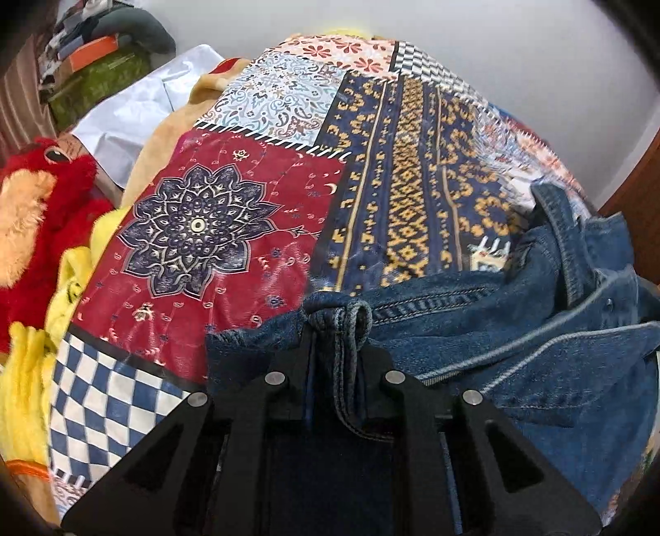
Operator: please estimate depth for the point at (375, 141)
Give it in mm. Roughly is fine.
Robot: Estimated at 227 millimetres.
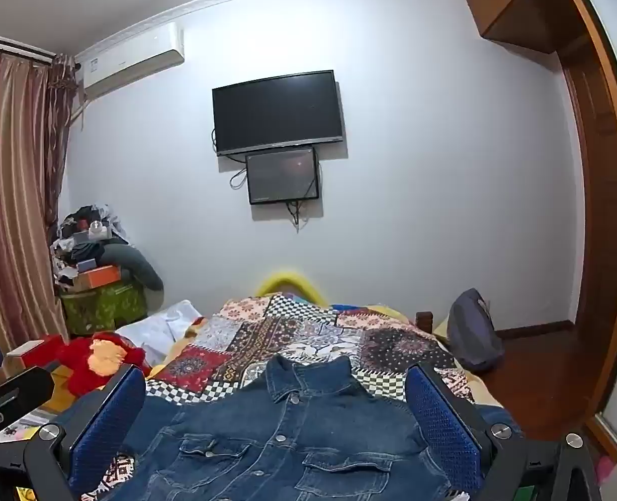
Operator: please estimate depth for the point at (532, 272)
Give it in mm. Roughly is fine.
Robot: Estimated at 1712 millimetres.
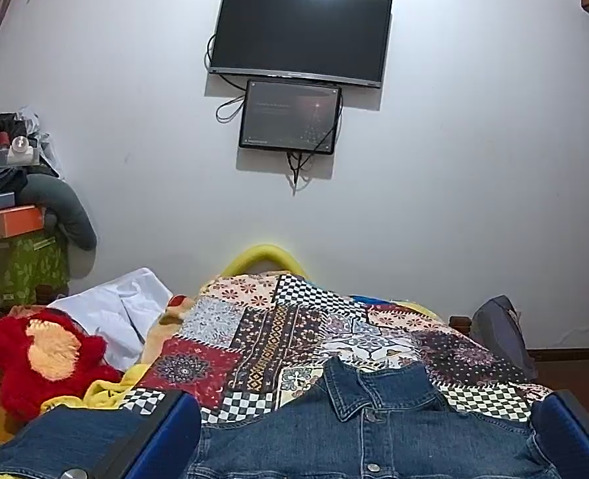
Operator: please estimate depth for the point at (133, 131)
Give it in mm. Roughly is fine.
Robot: Estimated at 1764 millimetres.
